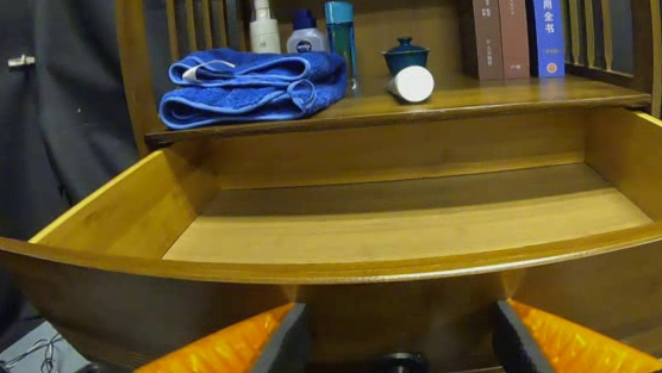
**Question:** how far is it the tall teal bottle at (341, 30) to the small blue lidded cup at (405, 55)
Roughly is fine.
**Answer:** 101 mm

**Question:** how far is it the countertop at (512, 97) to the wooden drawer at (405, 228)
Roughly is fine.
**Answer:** 182 mm

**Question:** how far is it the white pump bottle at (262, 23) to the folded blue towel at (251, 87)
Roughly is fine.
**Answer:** 229 mm

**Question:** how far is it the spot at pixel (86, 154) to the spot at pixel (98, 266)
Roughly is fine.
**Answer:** 1281 mm

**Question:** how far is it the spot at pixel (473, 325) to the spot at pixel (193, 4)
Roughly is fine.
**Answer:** 540 mm

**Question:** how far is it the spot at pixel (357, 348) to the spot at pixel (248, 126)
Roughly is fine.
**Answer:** 274 mm

